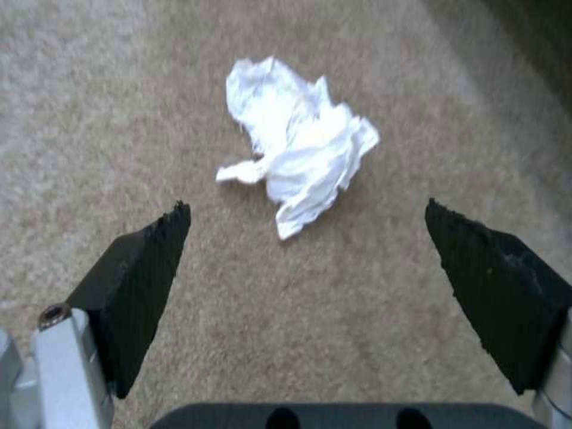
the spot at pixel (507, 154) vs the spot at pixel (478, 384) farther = spot at pixel (507, 154)
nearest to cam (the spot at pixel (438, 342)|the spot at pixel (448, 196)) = spot at pixel (438, 342)
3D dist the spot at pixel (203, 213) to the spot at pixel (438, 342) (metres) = 0.164
